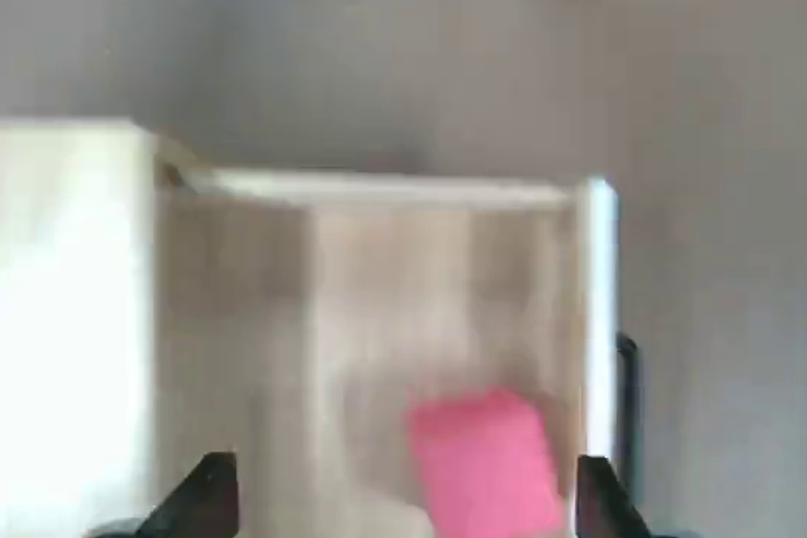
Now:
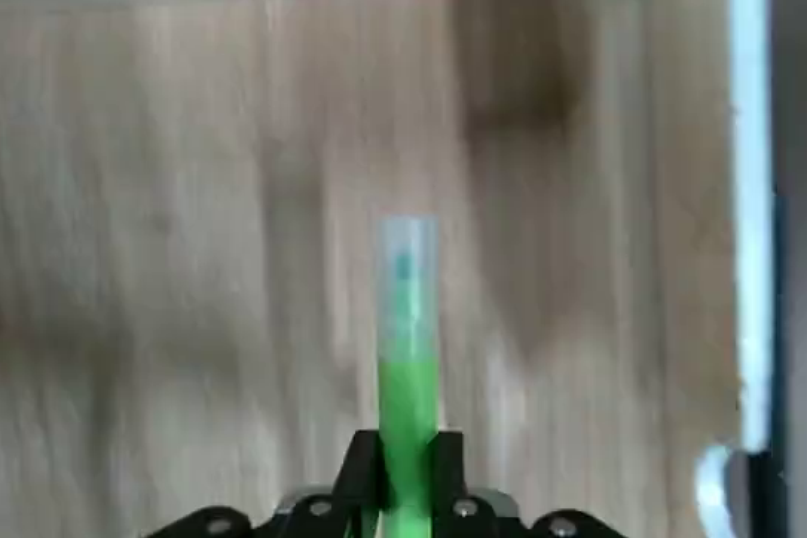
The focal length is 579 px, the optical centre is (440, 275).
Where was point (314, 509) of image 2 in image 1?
on the gripper
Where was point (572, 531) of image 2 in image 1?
on the gripper
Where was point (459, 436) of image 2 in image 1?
on the gripper
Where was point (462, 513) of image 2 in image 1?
on the gripper
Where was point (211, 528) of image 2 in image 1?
on the gripper
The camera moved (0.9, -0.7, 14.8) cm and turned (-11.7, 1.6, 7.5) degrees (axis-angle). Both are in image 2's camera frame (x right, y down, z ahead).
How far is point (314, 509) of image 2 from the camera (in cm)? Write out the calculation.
Match in image 1: it moves with the camera, so can't triangulate
Depth by eye ≈ 10.9 cm
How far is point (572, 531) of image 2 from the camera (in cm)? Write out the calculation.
Match in image 1: it moves with the camera, so can't triangulate
Depth by eye ≈ 10.1 cm
